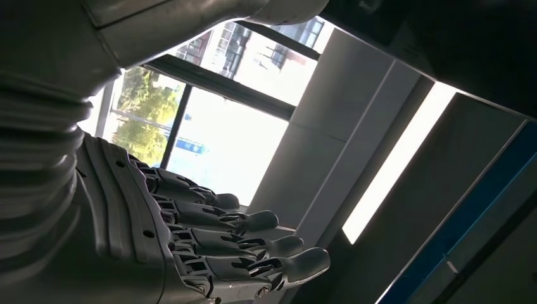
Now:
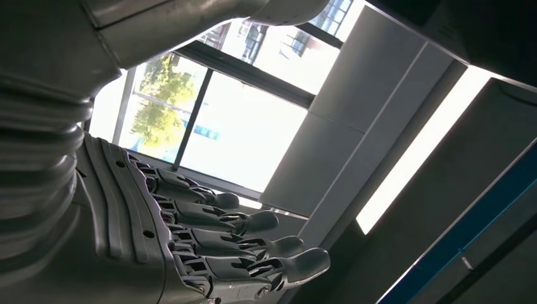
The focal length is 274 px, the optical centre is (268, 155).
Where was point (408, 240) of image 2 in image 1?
[395, 247]
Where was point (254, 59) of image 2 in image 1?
[235, 71]
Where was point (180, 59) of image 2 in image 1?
[160, 74]
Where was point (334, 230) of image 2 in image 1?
[322, 240]
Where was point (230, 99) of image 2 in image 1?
[211, 113]
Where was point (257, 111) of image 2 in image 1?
[239, 124]
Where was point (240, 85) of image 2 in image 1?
[221, 100]
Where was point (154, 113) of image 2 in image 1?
[135, 129]
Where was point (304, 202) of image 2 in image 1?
[291, 213]
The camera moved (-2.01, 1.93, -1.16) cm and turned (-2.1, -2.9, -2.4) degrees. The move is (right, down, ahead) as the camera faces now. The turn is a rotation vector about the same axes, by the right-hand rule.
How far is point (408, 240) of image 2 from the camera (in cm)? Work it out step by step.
Match in image 1: (395, 247)
Lens distortion: small
With the camera's turn undone = (395, 247) rotated by (2.1, 2.9, 2.4) degrees = (407, 244)
Shift in y = 244 − 240 = 4 px, too small to triangulate
Depth ≈ 206.0 cm
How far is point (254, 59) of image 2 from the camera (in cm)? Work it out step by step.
Match in image 1: (235, 71)
Lens distortion: small
With the camera's turn undone = (235, 71) rotated by (2.1, 2.9, 2.4) degrees = (252, 59)
Shift in x = 252 − 254 = -2 px, too small to triangulate
Depth ≈ 229.1 cm
